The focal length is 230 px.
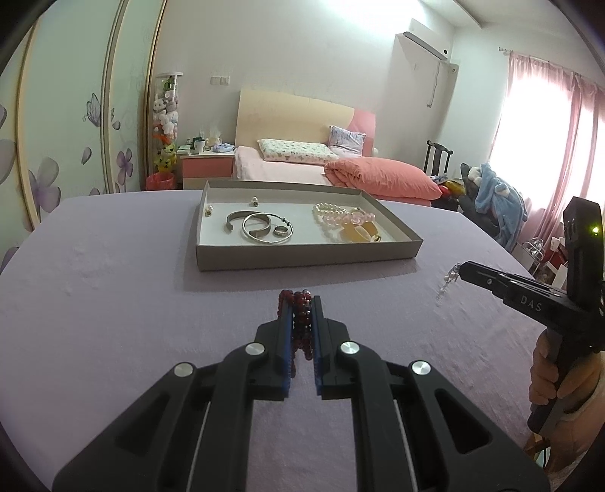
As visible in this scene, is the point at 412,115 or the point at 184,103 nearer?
the point at 184,103

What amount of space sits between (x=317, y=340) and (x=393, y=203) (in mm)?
573

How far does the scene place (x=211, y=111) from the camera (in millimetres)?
1782

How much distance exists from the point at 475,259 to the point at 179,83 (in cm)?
239.1

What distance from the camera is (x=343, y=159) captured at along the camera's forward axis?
1.48 meters

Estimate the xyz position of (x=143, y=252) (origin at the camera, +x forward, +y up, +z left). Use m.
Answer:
(0.250, -0.007, 0.204)

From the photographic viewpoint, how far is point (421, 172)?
1.44 metres

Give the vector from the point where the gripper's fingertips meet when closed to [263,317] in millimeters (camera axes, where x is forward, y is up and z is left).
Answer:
(83, -33, 36)

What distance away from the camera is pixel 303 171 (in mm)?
1682

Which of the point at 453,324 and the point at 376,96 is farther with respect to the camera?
the point at 376,96

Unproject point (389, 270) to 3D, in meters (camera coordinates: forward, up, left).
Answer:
(0.315, -0.034, -0.125)

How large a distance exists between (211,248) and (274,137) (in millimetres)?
2112

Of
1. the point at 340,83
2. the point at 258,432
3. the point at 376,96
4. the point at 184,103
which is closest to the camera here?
the point at 258,432

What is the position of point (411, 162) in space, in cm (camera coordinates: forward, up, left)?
(280.4, 117.1, -152.2)

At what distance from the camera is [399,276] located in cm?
30.7

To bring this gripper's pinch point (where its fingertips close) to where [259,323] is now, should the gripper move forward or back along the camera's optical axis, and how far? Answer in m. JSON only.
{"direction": "forward", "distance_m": 0.077}

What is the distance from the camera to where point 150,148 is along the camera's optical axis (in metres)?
1.68

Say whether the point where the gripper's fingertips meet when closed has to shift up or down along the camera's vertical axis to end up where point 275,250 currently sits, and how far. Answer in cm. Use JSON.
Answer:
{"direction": "up", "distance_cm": 3.1}

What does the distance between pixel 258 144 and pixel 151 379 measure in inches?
86.73

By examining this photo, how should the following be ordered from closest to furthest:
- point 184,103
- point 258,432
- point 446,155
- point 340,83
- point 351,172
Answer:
point 258,432, point 351,172, point 184,103, point 340,83, point 446,155

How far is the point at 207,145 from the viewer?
5.929ft

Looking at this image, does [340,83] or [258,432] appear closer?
[258,432]

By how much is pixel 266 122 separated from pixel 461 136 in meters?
2.42

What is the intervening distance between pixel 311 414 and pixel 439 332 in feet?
0.59

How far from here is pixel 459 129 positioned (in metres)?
2.22

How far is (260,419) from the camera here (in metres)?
0.13

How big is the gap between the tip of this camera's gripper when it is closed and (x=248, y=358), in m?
0.07
